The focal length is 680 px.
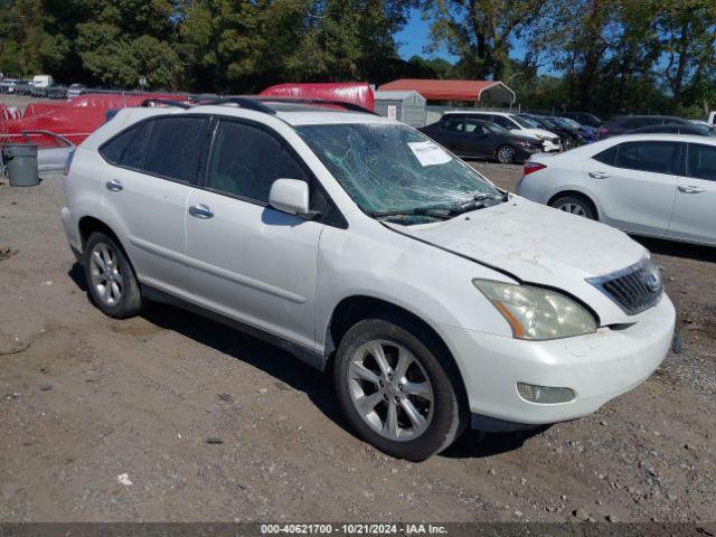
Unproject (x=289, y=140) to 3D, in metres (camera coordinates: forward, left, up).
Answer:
(3.98, 0.41, 0.76)

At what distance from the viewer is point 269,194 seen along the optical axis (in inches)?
156

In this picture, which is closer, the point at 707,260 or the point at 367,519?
the point at 367,519

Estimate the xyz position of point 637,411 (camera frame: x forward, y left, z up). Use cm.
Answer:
(409, -169, -86)

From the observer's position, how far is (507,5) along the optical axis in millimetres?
41844

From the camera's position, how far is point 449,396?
126 inches

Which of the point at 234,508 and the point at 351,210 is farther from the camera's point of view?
the point at 351,210

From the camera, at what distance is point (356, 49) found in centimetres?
4525

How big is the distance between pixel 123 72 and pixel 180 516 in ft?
199

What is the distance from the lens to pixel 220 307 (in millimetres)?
4301

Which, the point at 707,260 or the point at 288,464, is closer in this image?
the point at 288,464

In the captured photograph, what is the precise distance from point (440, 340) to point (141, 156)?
111 inches

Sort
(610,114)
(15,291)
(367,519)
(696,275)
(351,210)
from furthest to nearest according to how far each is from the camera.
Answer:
(610,114) > (696,275) > (15,291) > (351,210) > (367,519)

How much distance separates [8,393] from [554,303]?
323 cm

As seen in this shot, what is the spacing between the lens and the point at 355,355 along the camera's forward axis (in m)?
3.54

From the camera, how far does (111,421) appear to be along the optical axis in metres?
3.80

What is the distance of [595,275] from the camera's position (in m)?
3.31

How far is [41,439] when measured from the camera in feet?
11.8

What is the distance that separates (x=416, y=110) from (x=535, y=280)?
2307cm

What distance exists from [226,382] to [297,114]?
5.80 feet

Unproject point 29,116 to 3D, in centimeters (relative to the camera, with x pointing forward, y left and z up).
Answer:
(1576, 766, 354)

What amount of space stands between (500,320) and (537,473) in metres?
0.94

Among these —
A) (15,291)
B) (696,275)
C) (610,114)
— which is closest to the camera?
(15,291)
